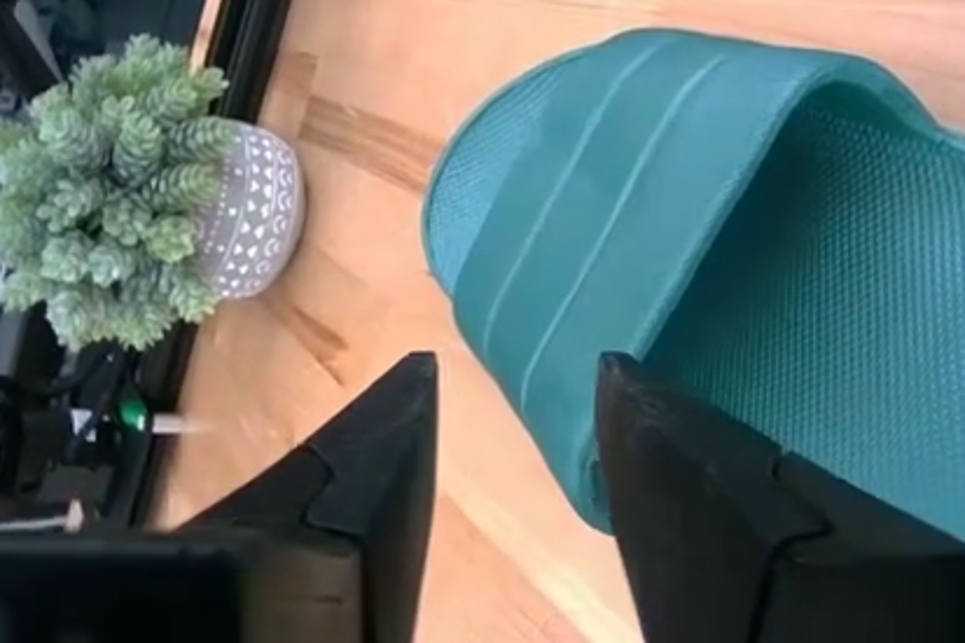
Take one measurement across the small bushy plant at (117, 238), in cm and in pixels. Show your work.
True size ~ 13.6 cm
Edge pixels: (90, 59), (134, 346)
Size in pixels = sqrt((134 - 90)**2 + (346 - 59)**2) = 290 px
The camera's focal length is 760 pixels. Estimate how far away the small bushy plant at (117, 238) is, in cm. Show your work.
Distance = focal length * true size / size in pixels = 760 * 13.6 / 290 = 35.6 cm
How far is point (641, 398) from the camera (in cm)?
8.9
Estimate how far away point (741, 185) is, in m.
0.135
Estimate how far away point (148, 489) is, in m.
0.518
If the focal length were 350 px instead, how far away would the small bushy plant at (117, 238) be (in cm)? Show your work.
Distance = focal length * true size / size in pixels = 350 * 13.6 / 290 = 16.4 cm
